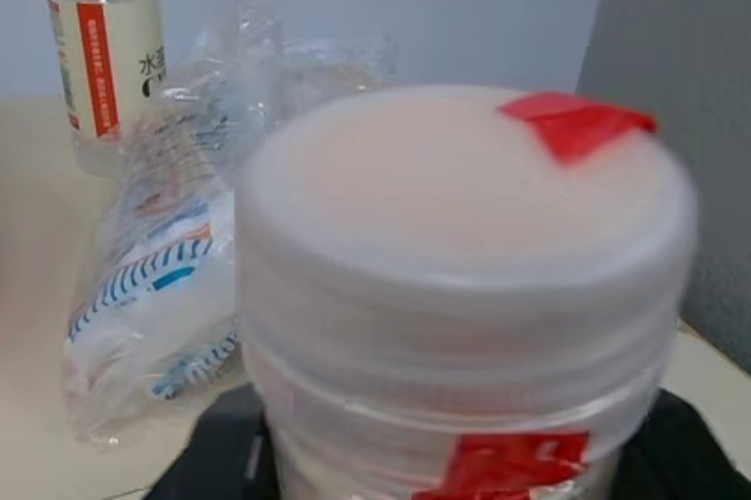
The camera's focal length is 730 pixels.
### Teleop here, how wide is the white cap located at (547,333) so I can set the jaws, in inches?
1.4 inches

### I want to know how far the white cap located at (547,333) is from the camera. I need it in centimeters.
5.4 centimeters

